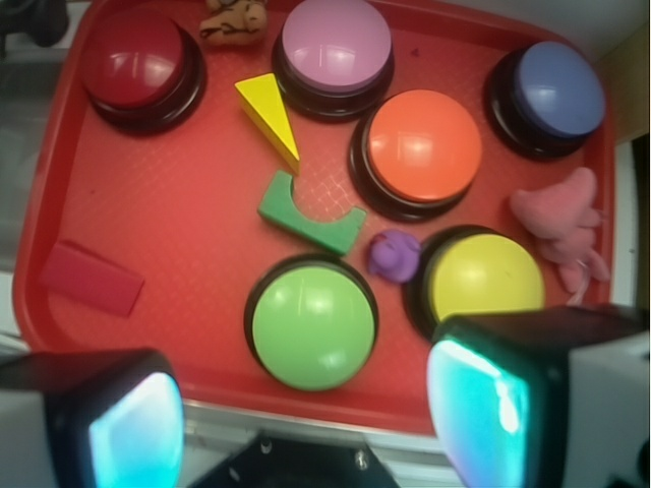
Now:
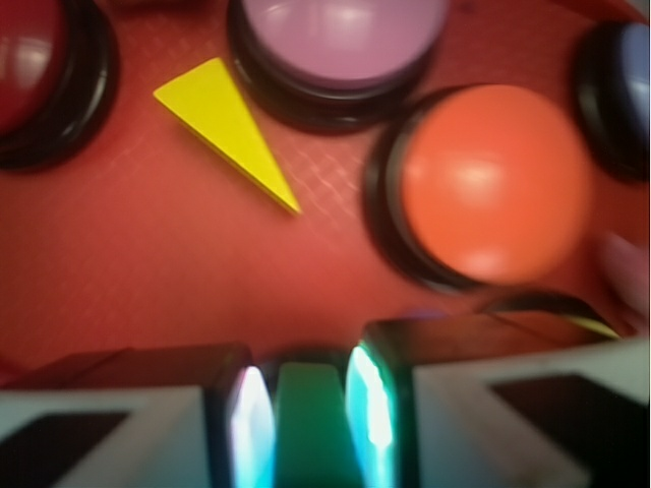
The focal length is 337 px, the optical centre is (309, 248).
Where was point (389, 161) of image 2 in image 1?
[362, 134]
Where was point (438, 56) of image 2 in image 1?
[397, 80]
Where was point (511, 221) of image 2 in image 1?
[431, 164]
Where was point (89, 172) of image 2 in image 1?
[182, 139]
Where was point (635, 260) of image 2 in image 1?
[526, 198]
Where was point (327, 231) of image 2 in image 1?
[325, 180]
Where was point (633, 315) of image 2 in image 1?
[540, 246]
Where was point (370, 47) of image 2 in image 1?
[350, 70]
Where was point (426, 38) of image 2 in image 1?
[381, 65]
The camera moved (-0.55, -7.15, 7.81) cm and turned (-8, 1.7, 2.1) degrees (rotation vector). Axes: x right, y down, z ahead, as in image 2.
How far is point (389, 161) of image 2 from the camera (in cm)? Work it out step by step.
Same point in image 1: (362, 134)
Lens distortion: small
Without the rotation = (362, 134) rotated by (8, -1.7, -2.1) degrees = (349, 77)
Parallax in y = 77 - 161 = -84 px
Pixels from centre = 77 - 248 = -171 px
Depth = (focal length * move down - pixels from centre * move ahead) / parallax = (337 * (-7.15) - (-171) * 7.81) / (-84) = (-2409.55 - (-1335.51)) / (-84) = -1074.04 / (-84) = 12.8 cm
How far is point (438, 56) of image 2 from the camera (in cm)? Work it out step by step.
Same point in image 1: (397, 80)
Lens distortion: too large to triangulate
Depth by eye: about 14.3 cm
